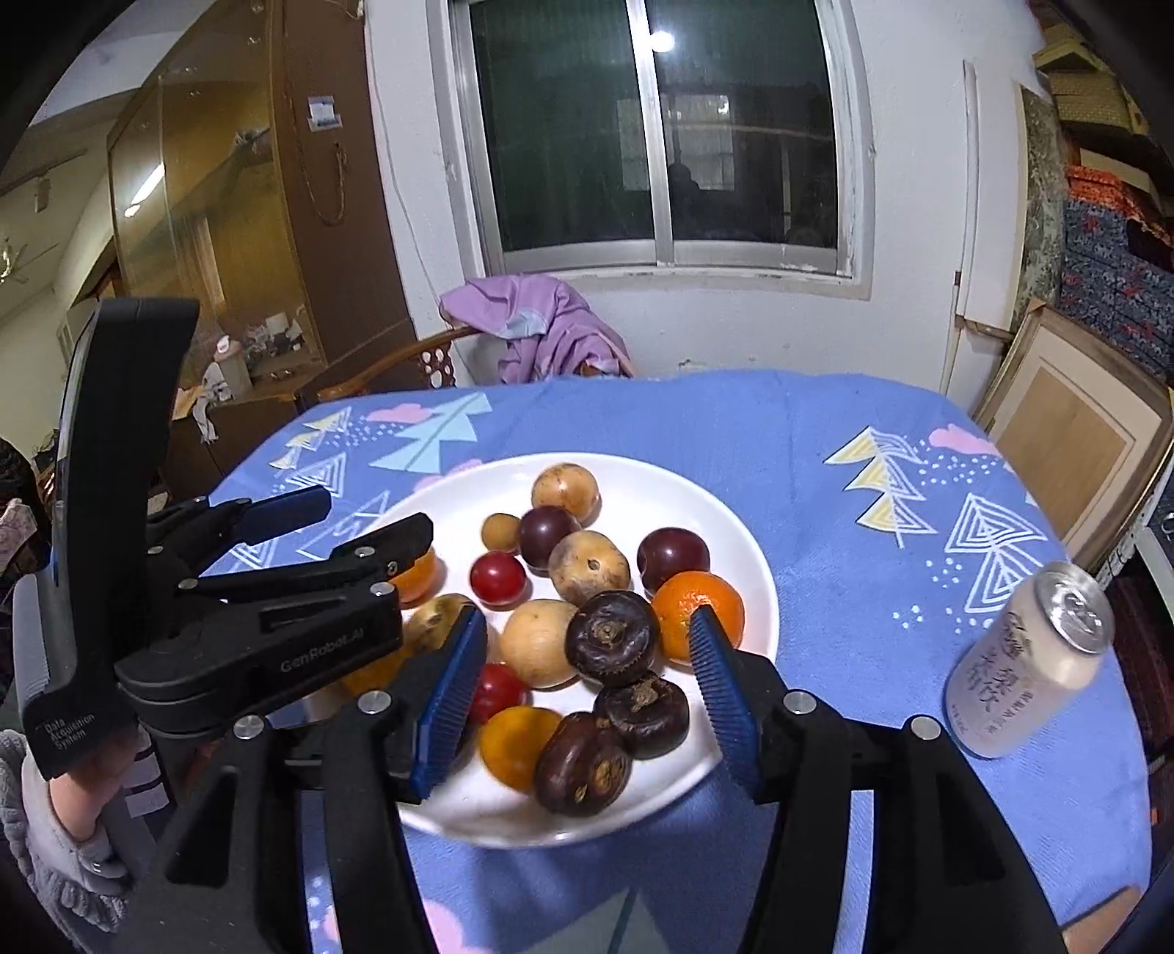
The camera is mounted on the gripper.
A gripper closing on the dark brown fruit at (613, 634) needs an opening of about 3.9 cm.
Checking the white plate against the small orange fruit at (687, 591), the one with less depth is the white plate.
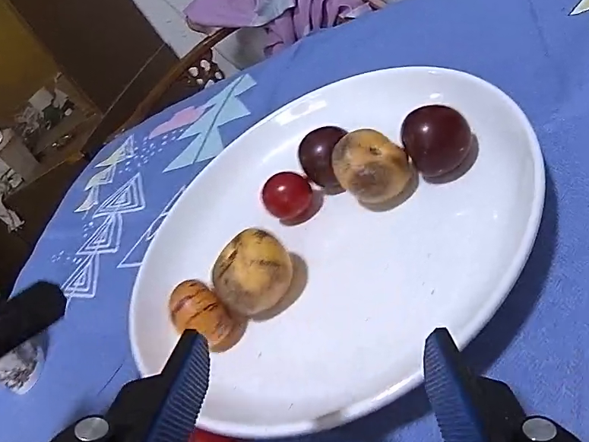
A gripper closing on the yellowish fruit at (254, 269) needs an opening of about 4.3 cm.
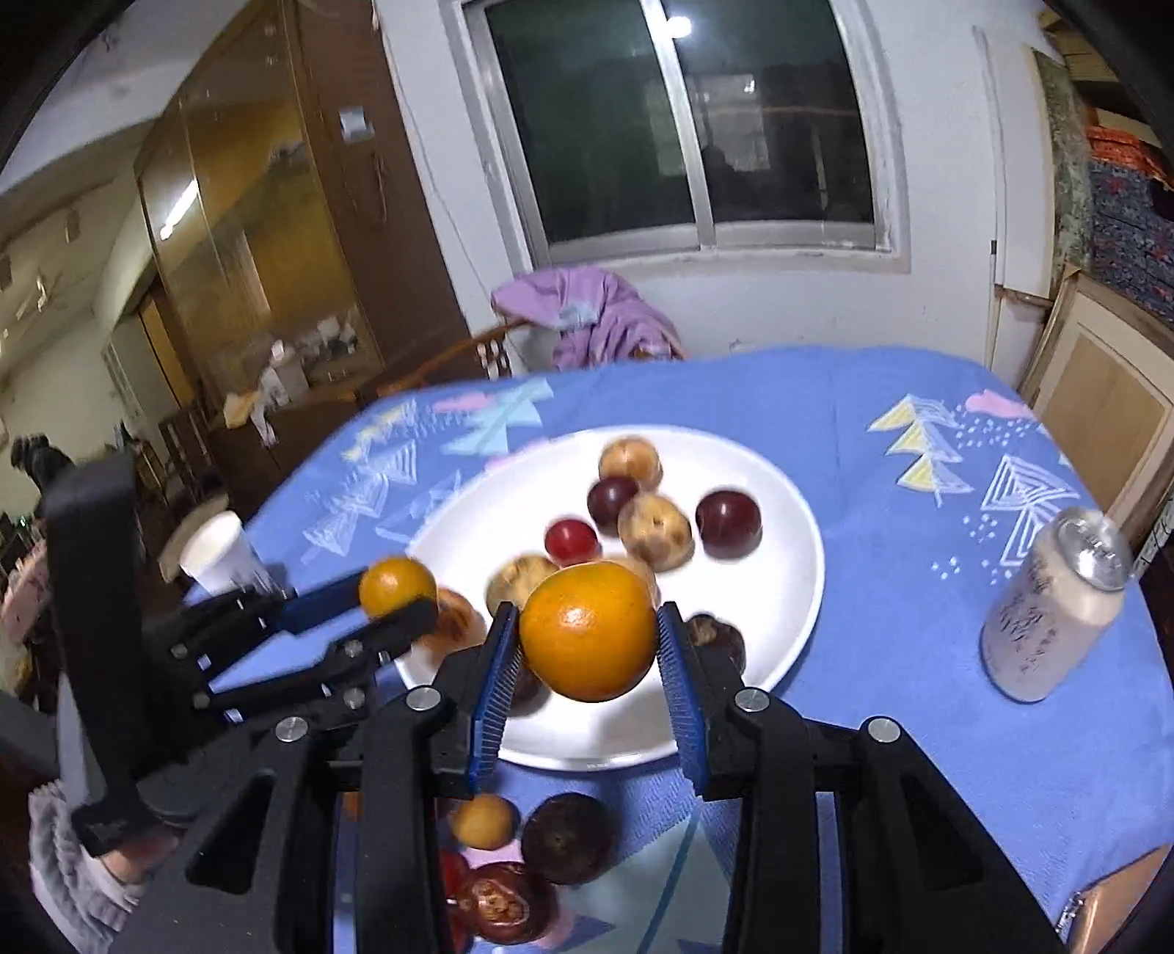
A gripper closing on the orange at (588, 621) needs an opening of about 3.5 cm.
